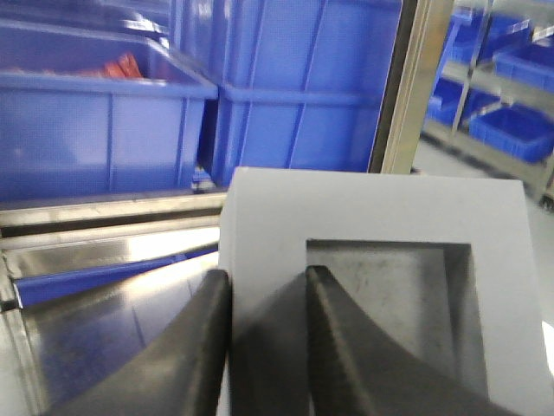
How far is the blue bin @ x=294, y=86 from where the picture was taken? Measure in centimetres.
about 69.1 centimetres
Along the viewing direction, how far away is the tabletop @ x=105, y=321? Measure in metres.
about 0.498 metres
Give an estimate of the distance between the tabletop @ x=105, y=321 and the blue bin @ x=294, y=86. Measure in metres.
about 0.439 metres
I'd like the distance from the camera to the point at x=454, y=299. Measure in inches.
about 5.3 inches
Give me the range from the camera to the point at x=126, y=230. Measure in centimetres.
about 57.7 centimetres
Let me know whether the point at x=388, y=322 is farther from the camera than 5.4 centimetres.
yes
